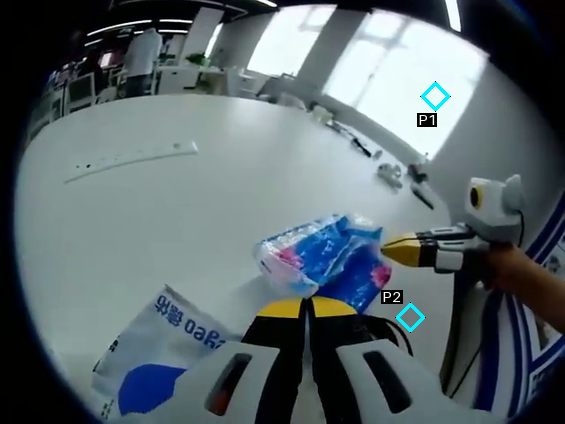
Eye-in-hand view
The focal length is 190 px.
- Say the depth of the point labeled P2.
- about 0.224 m
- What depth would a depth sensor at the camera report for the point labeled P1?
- about 1.351 m
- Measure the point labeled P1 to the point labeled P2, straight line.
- about 2.318 m
